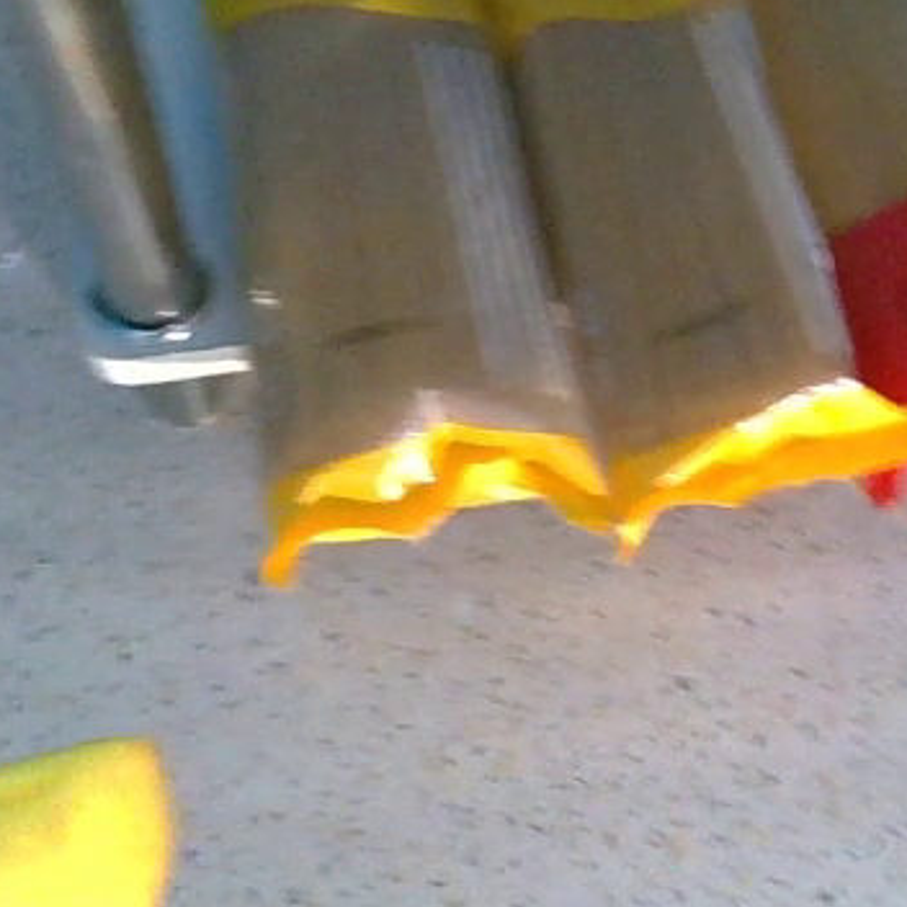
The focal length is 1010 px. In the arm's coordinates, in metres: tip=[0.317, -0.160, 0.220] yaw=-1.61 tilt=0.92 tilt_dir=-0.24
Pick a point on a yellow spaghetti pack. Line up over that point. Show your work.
Yellow spaghetti pack: pixel (410, 356)
Going straight down, the gripper lands at: (377, 853)
Error right in the picture ≈ -0.007 m (measured in the arm's xy plane; from this camera angle, the point appears right of the landing spot)
Error up in the picture ≈ 0.105 m
Picture right, in the arm's axes = (cos(yaw), sin(yaw)) = (cos(-1.61), sin(-1.61)) = (-0.039, -0.999)
Picture up, in the arm's axes = (-sin(yaw), cos(yaw)) = (0.999, -0.039)
Move = error right · picture right + error up · picture up = -0.007 · (-0.039, -0.999) + 0.105 · (0.999, -0.039) = (0.105, 0.003) m
Target = tip + move = (0.317, -0.160) + (0.105, 0.003) = (0.422, -0.157) m
Distance to move = √(0.105² + 0.003²) = 0.105 m
Lined up before moving (within 0.02 m)? 0.105 ≥ 0.02, so no
